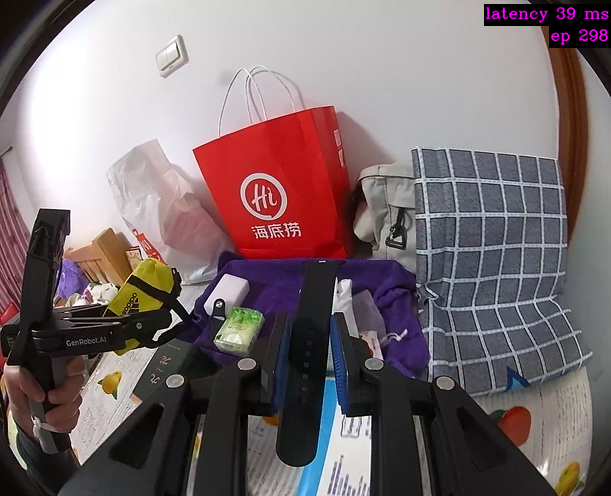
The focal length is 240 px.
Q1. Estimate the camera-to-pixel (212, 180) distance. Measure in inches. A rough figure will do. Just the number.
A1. 15

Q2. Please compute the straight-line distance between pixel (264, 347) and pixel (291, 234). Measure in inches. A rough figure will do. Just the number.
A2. 13

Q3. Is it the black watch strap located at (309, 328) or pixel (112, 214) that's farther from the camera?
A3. pixel (112, 214)

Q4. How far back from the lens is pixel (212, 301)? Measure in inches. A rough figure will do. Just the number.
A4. 14

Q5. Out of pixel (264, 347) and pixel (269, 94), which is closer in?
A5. pixel (264, 347)

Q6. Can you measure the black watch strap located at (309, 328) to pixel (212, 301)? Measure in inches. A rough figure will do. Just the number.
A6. 12

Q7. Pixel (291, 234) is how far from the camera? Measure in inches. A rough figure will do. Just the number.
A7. 16

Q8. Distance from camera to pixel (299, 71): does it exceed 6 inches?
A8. Yep

